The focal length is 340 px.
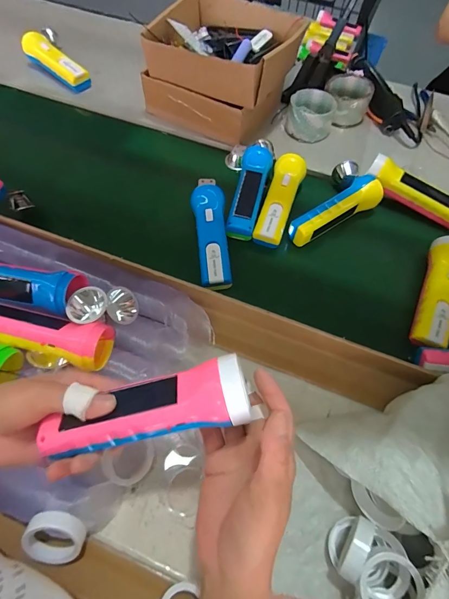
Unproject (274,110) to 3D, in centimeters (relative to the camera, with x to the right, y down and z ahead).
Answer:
(9.5, -36.2, 64.9)

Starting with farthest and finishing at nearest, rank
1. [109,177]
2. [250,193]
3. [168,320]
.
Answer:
[109,177]
[250,193]
[168,320]

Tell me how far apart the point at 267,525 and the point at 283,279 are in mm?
378

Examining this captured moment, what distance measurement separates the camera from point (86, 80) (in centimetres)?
66.8

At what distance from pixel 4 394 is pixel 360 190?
20.34 inches

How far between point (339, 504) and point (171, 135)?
2.094ft

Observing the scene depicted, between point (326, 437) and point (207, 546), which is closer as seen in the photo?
point (207, 546)

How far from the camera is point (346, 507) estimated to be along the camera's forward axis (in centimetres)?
35.8

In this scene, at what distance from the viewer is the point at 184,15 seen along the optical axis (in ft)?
2.048

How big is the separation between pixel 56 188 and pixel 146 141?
20.2cm

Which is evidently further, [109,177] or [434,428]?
[109,177]

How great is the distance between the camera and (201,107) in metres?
0.585

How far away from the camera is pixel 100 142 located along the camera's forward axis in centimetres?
65.2

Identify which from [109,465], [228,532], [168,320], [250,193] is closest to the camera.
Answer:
[228,532]

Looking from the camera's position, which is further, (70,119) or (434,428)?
(70,119)

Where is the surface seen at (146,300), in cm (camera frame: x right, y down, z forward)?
(-9.7, 0.2, 42.5)

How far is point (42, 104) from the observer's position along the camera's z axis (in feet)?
2.279

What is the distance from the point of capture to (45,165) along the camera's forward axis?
0.681 meters

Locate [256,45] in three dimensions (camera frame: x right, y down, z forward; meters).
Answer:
(0.055, -0.432, 0.577)

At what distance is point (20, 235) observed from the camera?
45.9cm

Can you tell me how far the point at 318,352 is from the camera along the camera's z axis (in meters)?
0.439

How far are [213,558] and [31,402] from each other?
171 millimetres

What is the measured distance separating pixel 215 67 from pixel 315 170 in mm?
232
